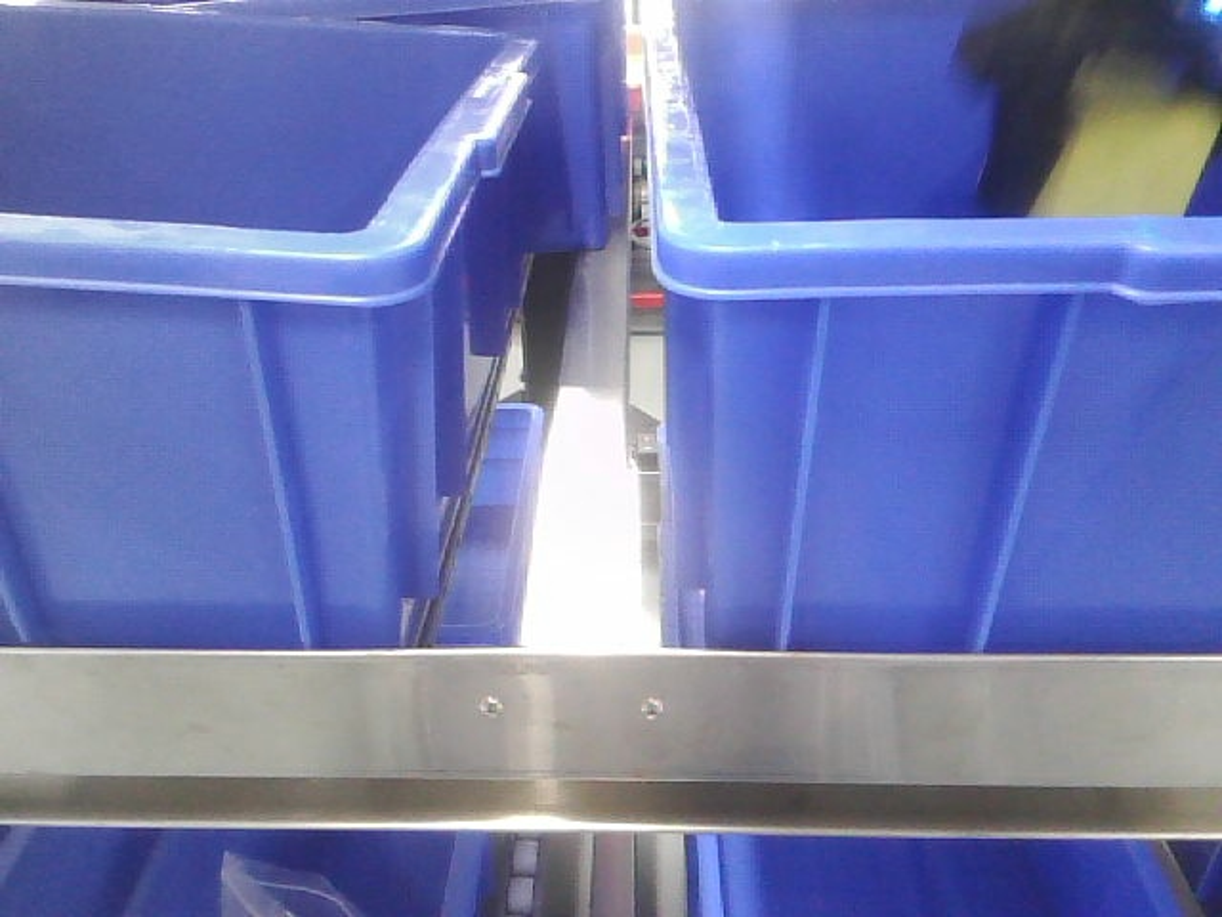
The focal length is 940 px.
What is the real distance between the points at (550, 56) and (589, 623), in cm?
37.9
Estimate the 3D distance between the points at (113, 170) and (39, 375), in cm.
35.9
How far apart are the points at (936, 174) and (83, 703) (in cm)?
63.0
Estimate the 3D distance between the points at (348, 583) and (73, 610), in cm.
10.2
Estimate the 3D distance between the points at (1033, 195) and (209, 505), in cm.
33.7
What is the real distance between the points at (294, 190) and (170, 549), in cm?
32.9
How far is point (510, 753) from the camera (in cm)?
35.0
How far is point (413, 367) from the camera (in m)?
0.308
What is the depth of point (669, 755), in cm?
34.9
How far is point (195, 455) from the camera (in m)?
0.300
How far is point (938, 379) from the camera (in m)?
0.276
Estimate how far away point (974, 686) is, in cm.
32.2
